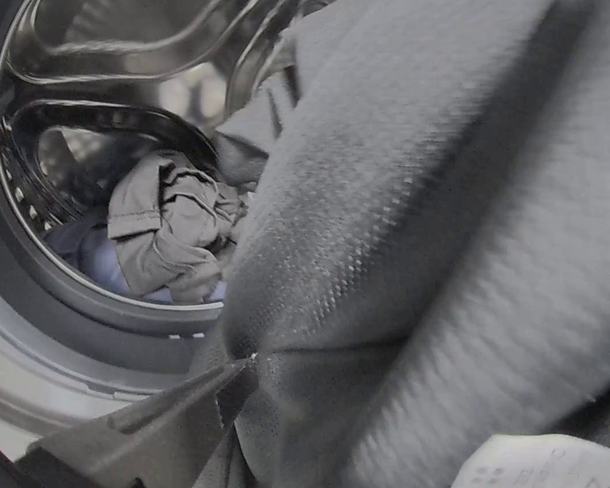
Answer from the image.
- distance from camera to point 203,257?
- 28.5 centimeters.
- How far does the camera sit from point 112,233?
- 25.9 centimeters.
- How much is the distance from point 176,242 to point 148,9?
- 27.1 centimeters.
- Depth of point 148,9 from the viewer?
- 27.9 centimeters.
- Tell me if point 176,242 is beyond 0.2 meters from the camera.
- Yes.
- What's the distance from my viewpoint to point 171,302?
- 26.6 centimeters.
